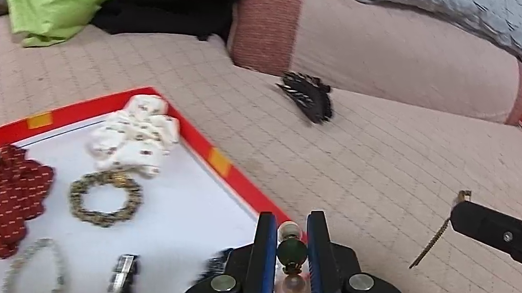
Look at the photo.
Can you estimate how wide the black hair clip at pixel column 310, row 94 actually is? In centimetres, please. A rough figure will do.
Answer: 5 centimetres
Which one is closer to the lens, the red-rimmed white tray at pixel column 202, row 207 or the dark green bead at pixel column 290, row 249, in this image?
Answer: the dark green bead
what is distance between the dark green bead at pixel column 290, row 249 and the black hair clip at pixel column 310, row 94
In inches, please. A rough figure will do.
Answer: 13 inches
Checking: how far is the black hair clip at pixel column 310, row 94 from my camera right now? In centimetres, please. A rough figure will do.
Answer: 43 centimetres
